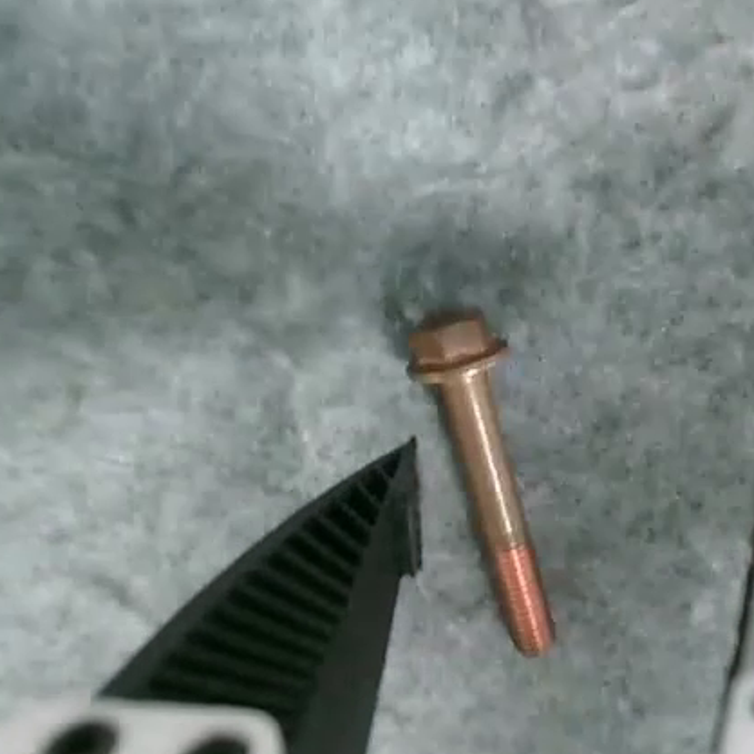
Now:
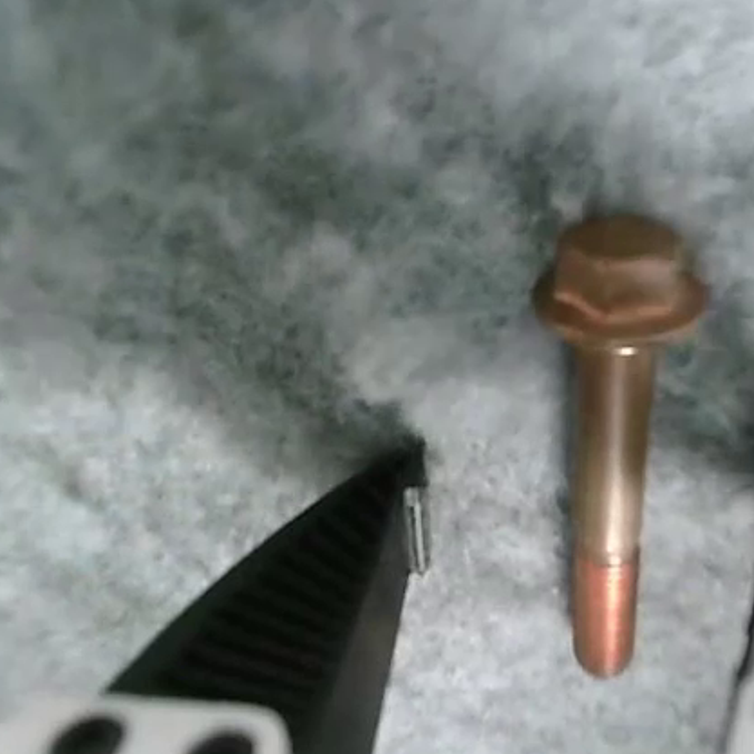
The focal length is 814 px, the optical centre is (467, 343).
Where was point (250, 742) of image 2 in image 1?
on the gripper
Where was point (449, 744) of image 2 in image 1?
out of view
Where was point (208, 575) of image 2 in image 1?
hidden
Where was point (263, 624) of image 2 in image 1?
on the gripper
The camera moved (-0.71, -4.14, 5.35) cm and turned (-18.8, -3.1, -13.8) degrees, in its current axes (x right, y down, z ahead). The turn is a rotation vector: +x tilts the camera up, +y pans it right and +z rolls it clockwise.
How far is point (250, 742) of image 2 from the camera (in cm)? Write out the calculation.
In image 1: it moves with the camera, so can't triangulate
Depth by eye ~ 7.4 cm
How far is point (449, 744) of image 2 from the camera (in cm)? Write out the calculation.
In image 1: out of view, so can't triangulate
Depth by eye ~ 15.0 cm
